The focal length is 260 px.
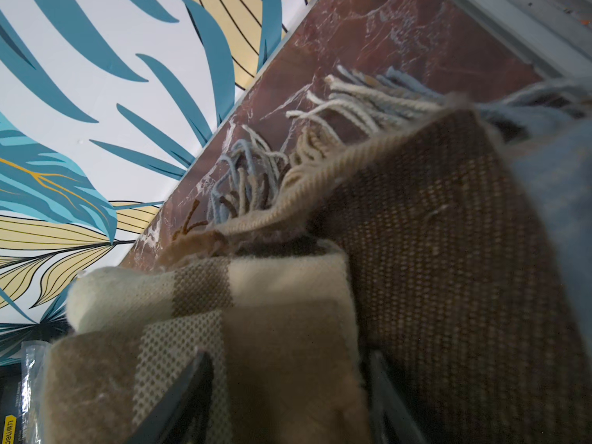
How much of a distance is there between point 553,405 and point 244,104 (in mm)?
272

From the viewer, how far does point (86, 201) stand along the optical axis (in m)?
0.347

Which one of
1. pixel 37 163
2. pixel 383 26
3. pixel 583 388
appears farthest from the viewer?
pixel 37 163

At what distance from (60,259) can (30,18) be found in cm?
36.3

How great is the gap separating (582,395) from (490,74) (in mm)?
133

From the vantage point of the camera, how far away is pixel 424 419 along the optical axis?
0.067m

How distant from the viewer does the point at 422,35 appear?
0.158 metres

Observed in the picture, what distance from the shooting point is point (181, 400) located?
71mm

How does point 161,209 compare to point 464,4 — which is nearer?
point 464,4

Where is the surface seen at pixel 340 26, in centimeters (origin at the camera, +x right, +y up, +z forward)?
(3.3, 14.0, 19.9)

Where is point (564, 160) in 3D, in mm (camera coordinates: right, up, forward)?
(79, 17, 80)

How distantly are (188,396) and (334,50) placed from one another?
0.715ft

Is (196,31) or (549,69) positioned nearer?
(549,69)

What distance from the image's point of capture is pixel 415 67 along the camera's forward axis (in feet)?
0.522

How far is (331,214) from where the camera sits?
10.4 cm

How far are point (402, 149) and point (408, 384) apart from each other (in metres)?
0.071

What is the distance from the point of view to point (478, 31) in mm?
141

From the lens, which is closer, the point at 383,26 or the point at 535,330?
the point at 535,330

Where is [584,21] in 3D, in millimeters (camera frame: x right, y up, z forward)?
(163, 106, 152)

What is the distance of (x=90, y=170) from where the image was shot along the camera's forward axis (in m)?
0.311

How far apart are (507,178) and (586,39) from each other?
0.152 meters

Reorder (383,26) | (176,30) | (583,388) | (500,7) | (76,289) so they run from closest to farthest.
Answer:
(583,388)
(76,289)
(500,7)
(383,26)
(176,30)

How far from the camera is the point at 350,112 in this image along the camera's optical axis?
17.9 cm
